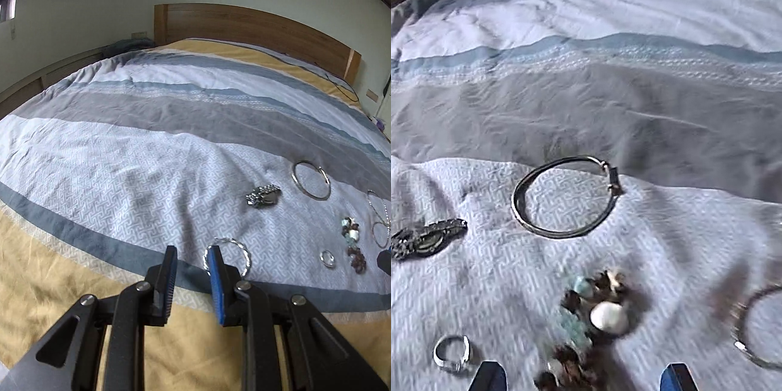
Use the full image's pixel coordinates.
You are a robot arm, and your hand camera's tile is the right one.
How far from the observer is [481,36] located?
610 mm

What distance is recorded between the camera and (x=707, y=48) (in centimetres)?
42.2

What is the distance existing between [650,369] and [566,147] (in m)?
0.178

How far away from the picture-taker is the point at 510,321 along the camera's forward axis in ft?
0.643

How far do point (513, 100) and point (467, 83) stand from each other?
109 millimetres

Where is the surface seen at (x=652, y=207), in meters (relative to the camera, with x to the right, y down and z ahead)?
(0.039, 0.006, 0.244)

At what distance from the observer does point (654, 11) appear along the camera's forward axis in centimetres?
56.1

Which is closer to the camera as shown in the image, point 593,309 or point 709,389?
point 709,389

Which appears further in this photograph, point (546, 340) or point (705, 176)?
point (705, 176)

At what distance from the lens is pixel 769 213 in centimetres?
22.5

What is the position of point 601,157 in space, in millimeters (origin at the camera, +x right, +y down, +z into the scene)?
(11, -26, 287)

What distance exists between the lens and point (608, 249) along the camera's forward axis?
0.738 feet

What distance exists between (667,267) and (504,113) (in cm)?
22.9

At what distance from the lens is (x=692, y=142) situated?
286 millimetres

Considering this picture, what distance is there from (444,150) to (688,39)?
299mm

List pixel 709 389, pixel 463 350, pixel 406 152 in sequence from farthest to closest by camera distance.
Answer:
pixel 406 152
pixel 463 350
pixel 709 389

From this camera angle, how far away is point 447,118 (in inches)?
15.28
